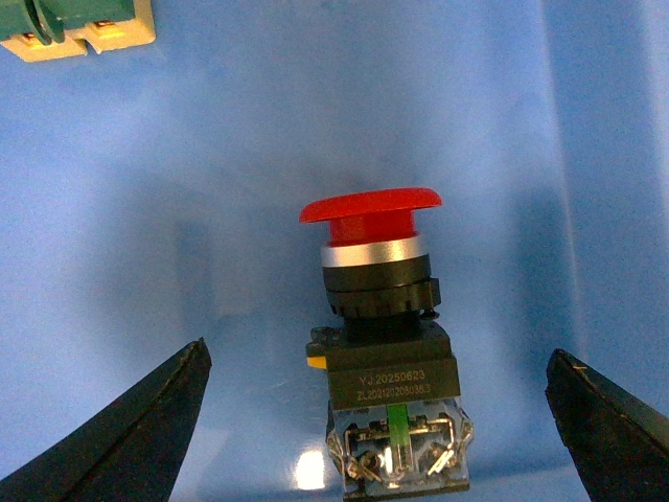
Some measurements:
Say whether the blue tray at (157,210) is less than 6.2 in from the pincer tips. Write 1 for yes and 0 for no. 1
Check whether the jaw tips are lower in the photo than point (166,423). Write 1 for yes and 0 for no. 0.
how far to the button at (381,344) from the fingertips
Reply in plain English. The button at (381,344) is 0.1 in away.
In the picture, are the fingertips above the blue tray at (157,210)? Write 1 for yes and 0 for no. 0.
